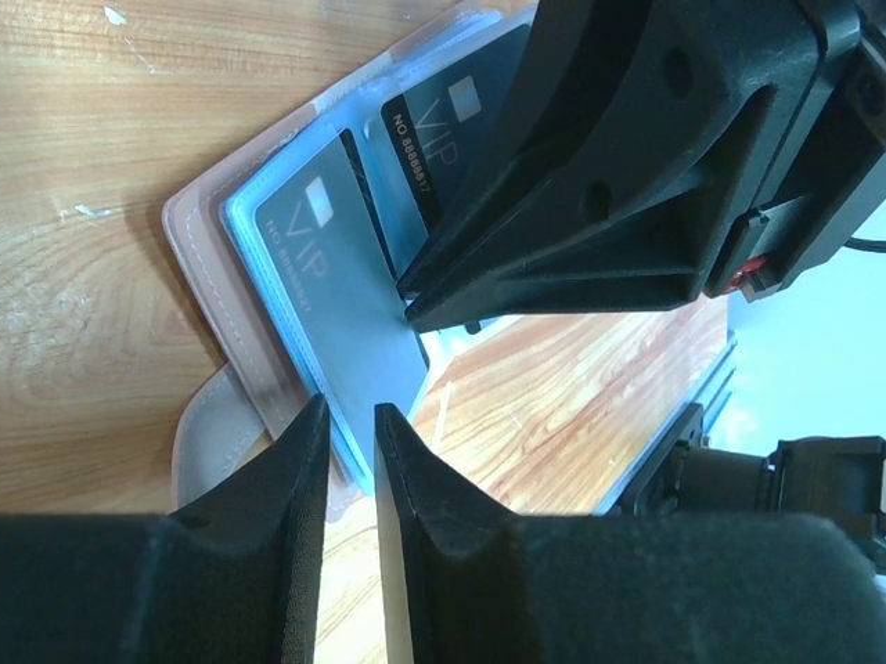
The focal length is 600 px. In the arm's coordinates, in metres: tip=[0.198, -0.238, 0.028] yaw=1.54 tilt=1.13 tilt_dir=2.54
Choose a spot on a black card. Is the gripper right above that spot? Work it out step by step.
Black card: pixel (451, 125)
Where the gripper would land: (291, 403)
Gap right in the picture ≈ 0.041 m
Gap up in the picture ≈ 0.082 m
Picture right, in the arm's axes = (cos(yaw), sin(yaw)) = (cos(1.54), sin(1.54)) = (0.031, 1.000)
Picture up, in the arm's axes = (-sin(yaw), cos(yaw)) = (-1.000, 0.031)
Move = gap right × picture right + gap up × picture up = 0.041 × (0.031, 1.000) + 0.082 × (-1.000, 0.031) = (-0.081, 0.044) m
Target = tip + move = (0.198, -0.238) + (-0.081, 0.044) = (0.117, -0.194) m
Distance to move = √((-0.081)² + 0.044²) = 0.092 m
Lined up (within 0.02 m)? 0.092 ≥ 0.02, so no
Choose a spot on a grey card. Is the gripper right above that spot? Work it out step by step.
Grey card: pixel (339, 277)
Where the gripper would land: (291, 403)
Gap right in the picture ≈ 0.004 m
Gap up in the picture ≈ 0.034 m
Picture right, in the arm's axes = (cos(yaw), sin(yaw)) = (cos(1.54), sin(1.54)) = (0.031, 1.000)
Picture up, in the arm's axes = (-sin(yaw), cos(yaw)) = (-1.000, 0.031)
Move = gap right × picture right + gap up × picture up = 0.004 × (0.031, 1.000) + 0.034 × (-1.000, 0.031) = (-0.034, 0.005) m
Target = tip + move = (0.198, -0.238) + (-0.034, 0.005) = (0.164, -0.233) m
Distance to move = √((-0.034)² + 0.005²) = 0.034 m
Lined up (within 0.02 m)? 0.034 ≥ 0.02, so no
